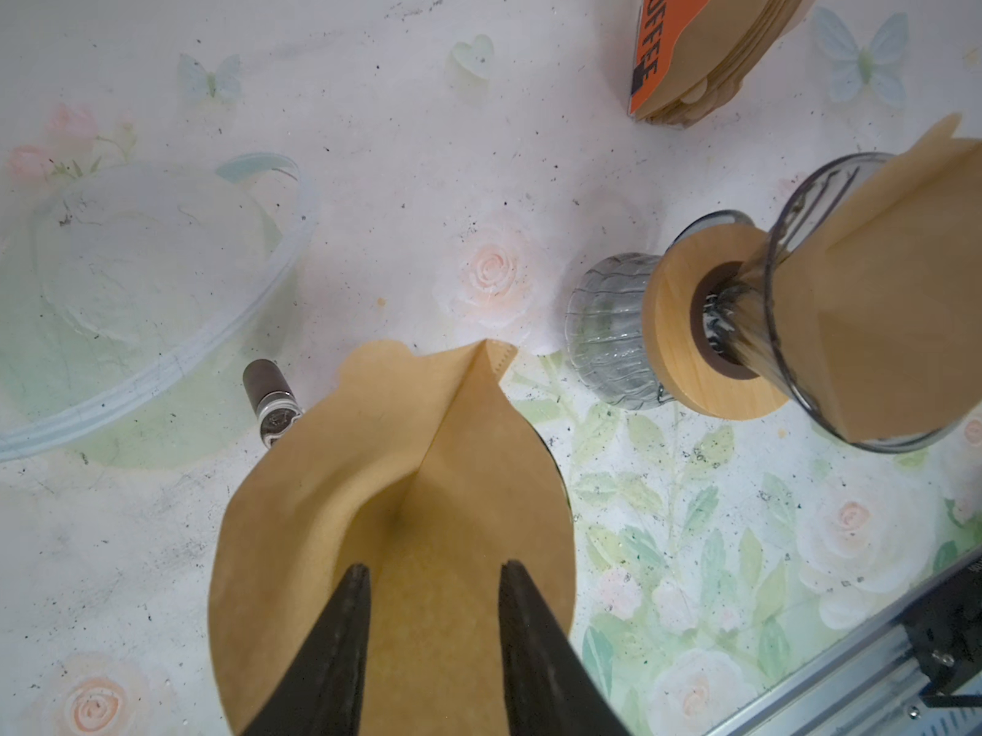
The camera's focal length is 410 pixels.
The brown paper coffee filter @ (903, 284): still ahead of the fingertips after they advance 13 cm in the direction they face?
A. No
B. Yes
A
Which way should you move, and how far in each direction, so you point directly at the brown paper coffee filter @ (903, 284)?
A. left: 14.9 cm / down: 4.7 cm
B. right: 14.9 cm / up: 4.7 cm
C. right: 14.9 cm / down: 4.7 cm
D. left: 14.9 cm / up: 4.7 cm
B
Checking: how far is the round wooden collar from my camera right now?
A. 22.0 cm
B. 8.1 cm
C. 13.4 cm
A
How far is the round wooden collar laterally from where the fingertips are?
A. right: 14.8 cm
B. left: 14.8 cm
A
